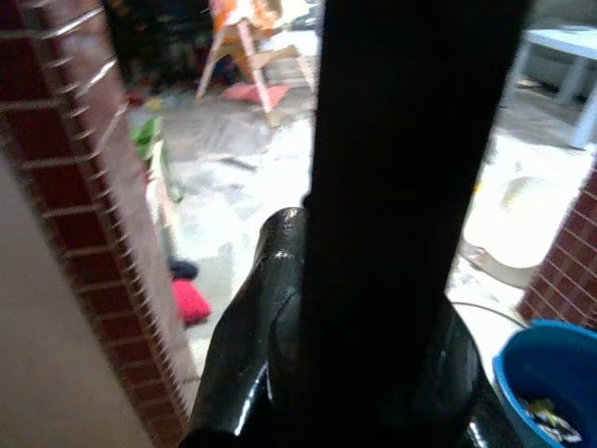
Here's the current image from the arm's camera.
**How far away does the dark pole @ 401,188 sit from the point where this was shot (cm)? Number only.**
5.1

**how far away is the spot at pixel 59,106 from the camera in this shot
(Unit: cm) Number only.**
31.4

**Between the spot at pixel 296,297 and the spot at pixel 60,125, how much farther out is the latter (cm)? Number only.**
25.7

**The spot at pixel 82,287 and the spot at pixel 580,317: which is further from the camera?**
spot at pixel 580,317

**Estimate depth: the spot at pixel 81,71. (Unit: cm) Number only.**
33.5

